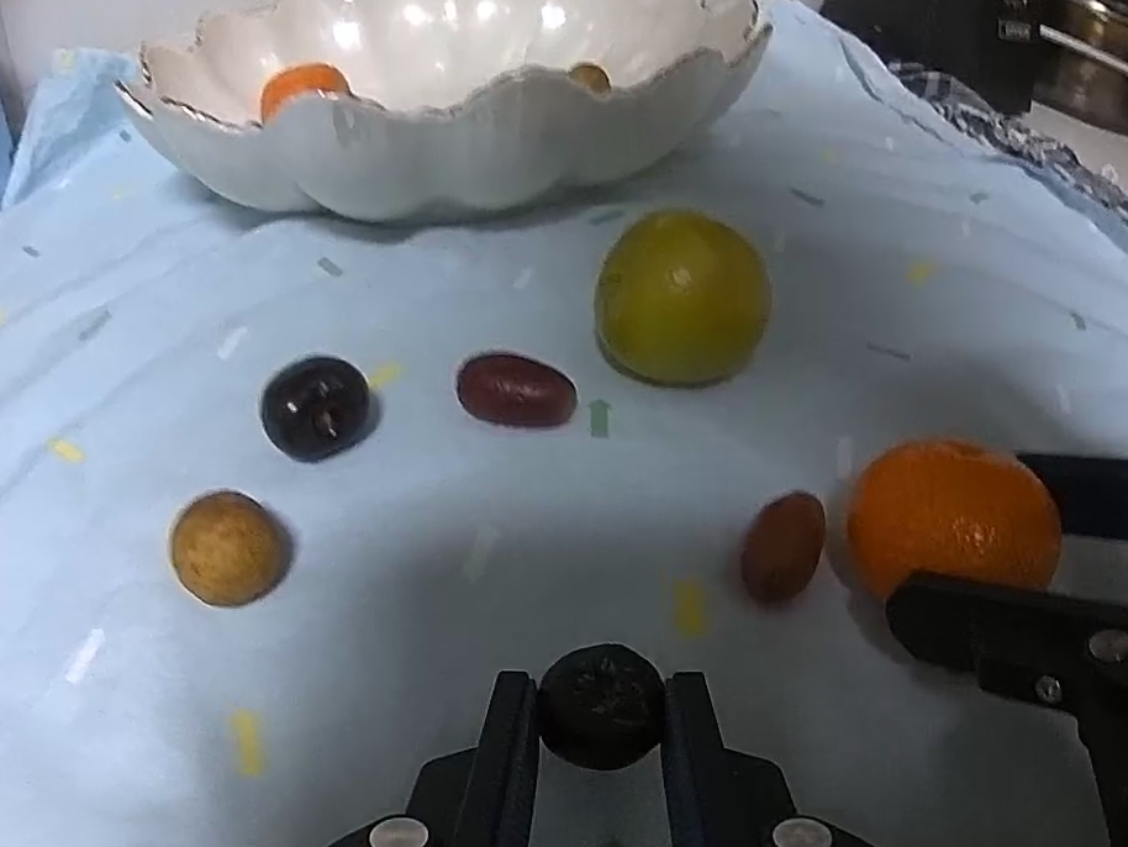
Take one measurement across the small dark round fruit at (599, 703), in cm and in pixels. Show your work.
True size ≈ 2.0 cm
Endpoints: (599, 645), (599, 769)
Apparent size = 769 − 645 = 124 px
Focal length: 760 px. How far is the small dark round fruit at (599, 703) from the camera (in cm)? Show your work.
Depth = focal length × true size ÷ apparent size = 760 × 2.0 ÷ 124 = 12.3 cm
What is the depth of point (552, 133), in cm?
21.7
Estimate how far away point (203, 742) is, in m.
0.131
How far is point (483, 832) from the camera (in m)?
0.079
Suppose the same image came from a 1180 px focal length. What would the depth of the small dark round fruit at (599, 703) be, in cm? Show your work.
Depth = focal length × true size ÷ apparent size = 1180 × 2.0 ÷ 124 = 19.0 cm
